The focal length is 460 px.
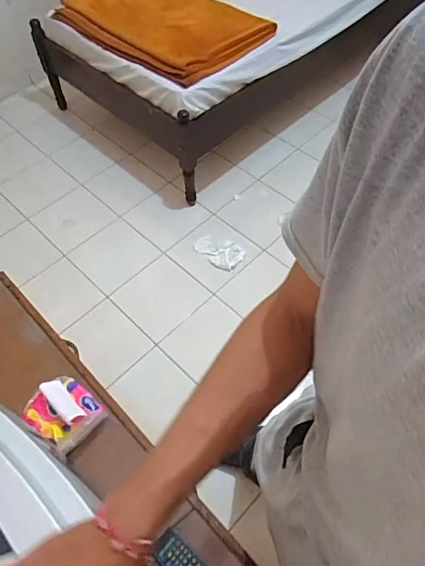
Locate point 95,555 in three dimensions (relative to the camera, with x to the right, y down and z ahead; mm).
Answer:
(-95, 220, 393)

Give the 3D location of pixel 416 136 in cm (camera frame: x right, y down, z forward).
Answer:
(10.9, -7.9, 23.9)

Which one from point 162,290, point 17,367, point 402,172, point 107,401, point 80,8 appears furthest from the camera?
point 80,8

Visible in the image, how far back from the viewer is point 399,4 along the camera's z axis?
2199 millimetres

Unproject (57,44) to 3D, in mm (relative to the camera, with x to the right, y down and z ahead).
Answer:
(-718, -1110, 2080)

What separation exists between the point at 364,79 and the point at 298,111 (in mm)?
2168

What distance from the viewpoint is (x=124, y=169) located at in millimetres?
2109

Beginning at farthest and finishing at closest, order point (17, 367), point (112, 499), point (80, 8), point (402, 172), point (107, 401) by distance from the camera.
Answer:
point (80, 8)
point (17, 367)
point (107, 401)
point (112, 499)
point (402, 172)

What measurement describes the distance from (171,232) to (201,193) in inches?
10.04

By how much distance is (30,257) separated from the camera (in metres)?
1.89

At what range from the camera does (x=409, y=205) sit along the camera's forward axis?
0.816 ft

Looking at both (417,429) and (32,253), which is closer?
(417,429)

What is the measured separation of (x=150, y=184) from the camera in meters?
2.09

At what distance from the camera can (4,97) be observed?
8.346 ft

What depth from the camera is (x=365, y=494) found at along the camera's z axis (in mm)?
325

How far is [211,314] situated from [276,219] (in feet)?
1.69

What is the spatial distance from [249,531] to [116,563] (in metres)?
1.04

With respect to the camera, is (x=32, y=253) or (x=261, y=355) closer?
(x=261, y=355)

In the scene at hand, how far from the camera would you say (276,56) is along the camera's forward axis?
1834mm

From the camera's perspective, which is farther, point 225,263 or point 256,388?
point 225,263

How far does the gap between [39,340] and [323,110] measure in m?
1.93

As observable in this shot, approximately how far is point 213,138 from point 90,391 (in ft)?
4.33

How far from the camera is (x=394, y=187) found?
0.843 feet
